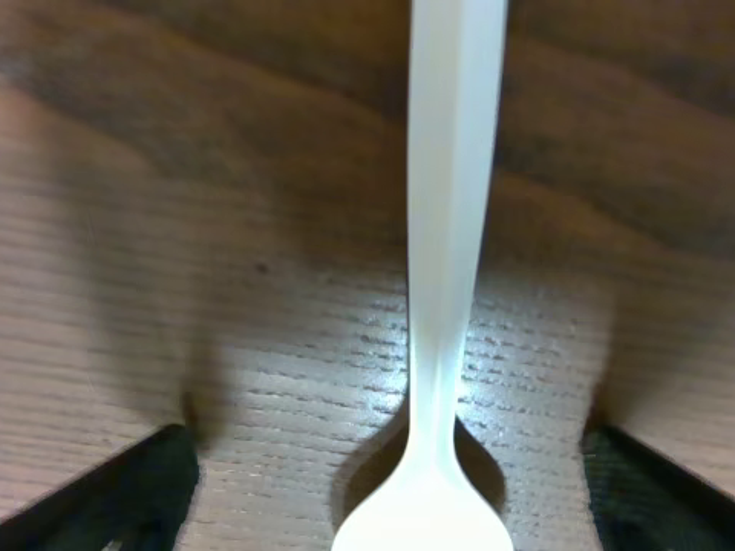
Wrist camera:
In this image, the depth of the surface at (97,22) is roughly 65mm.
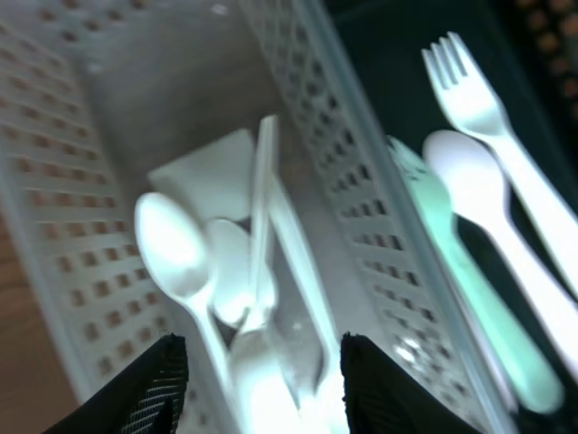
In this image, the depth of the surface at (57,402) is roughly 208mm.
